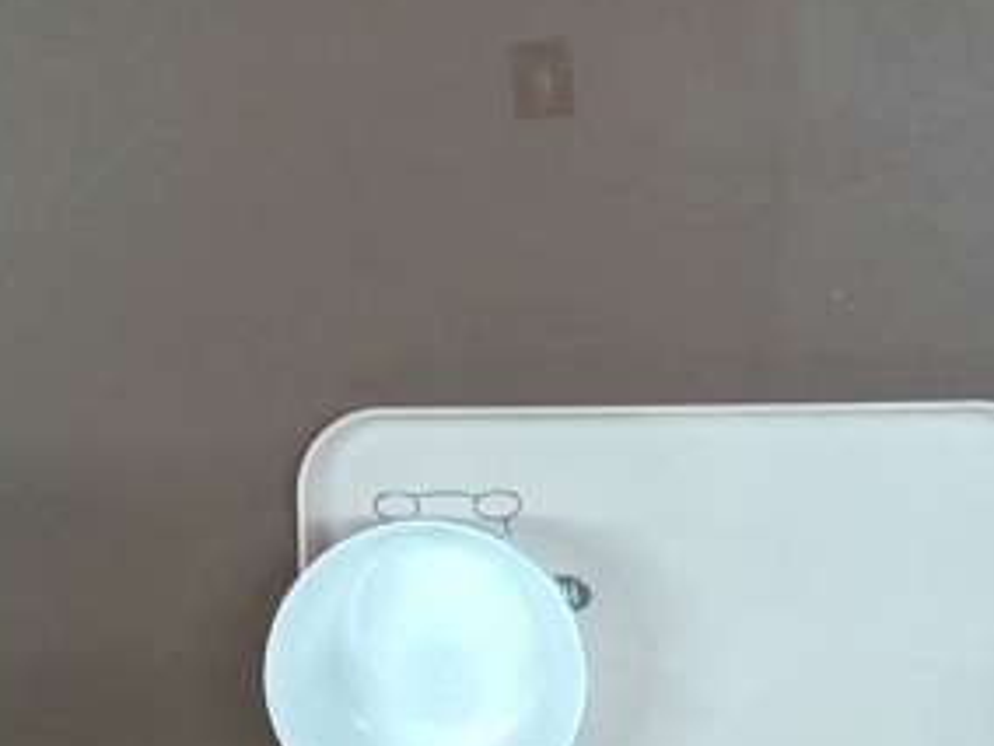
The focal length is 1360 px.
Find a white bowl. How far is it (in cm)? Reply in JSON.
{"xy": [421, 670], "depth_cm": 54.3}
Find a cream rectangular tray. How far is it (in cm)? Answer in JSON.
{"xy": [810, 586], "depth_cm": 55.5}
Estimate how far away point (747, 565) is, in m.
0.554
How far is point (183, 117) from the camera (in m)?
0.536
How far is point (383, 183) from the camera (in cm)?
53.9
